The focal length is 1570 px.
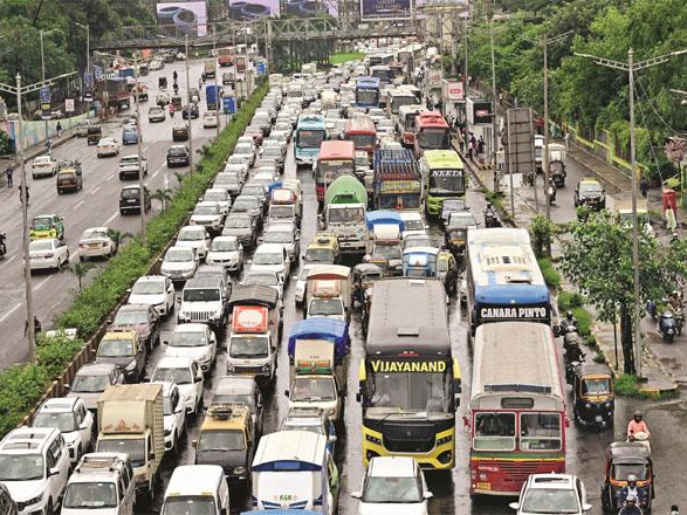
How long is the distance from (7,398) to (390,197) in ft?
102

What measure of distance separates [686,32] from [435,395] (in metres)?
43.2

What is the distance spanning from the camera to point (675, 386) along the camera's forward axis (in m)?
42.6

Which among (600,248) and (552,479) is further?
(600,248)

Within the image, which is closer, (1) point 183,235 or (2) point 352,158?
(1) point 183,235

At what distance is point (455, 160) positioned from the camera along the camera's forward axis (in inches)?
2866

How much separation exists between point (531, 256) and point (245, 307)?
8.41 metres

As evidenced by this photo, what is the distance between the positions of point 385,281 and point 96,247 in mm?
23610

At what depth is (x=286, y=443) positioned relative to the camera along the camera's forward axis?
31787 mm

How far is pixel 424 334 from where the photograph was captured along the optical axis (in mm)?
35867

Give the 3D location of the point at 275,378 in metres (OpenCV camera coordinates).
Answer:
(-1.95, 3.49, 45.29)

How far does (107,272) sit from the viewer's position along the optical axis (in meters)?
56.7

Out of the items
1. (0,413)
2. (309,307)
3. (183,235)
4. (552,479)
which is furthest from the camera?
(183,235)

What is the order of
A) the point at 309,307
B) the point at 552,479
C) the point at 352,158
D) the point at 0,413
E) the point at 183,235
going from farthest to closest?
1. the point at 352,158
2. the point at 183,235
3. the point at 309,307
4. the point at 0,413
5. the point at 552,479

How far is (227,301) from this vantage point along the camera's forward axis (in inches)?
2034

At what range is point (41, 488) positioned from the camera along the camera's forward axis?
1286 inches

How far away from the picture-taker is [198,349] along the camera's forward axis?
150 ft

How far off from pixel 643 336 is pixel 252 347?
480 inches

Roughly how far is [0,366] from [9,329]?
5.18 meters

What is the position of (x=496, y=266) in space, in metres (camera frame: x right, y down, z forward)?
(4.31, 0.25, 44.23)

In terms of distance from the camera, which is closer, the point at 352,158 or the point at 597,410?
the point at 597,410

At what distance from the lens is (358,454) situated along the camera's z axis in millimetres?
38092

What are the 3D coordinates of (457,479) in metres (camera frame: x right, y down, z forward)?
(2.58, 5.04, 35.77)
